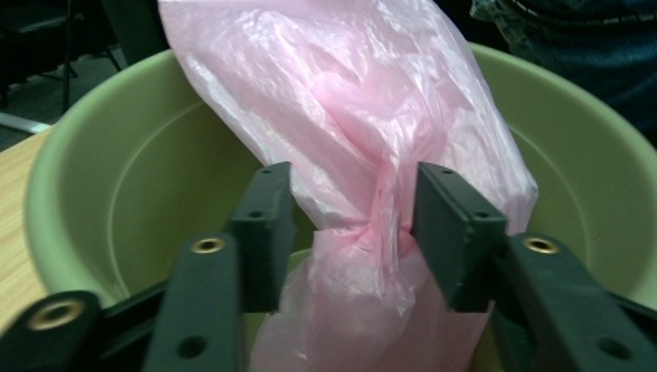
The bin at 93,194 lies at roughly 12.4 cm from the camera.
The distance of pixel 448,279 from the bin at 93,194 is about 12.5 cm.
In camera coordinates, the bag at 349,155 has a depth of 12.7 cm.
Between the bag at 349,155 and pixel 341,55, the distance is 5.8 cm.
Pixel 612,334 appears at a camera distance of 4.8 cm.
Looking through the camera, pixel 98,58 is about 217.6 cm away.
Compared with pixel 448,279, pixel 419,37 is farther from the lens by 7.9 cm.
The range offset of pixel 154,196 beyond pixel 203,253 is 9.5 cm.
